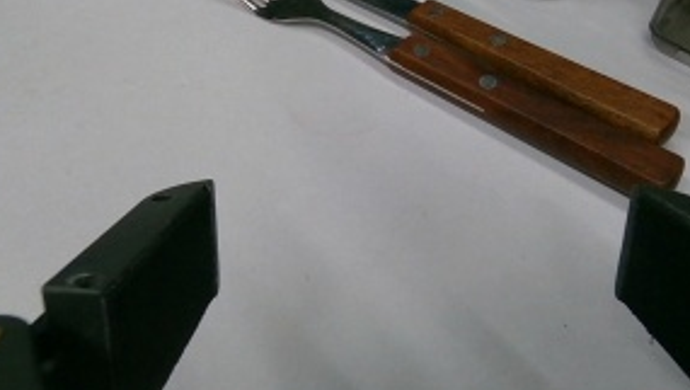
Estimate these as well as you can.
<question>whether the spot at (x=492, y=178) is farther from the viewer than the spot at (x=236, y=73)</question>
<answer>Nope</answer>
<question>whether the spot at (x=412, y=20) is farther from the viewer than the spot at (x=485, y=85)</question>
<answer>Yep</answer>
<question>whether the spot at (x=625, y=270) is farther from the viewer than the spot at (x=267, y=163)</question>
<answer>Nope</answer>
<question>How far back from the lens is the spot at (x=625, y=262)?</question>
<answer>It's roughly 92 mm from the lens.</answer>
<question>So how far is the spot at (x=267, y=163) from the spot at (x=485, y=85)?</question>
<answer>73 mm</answer>
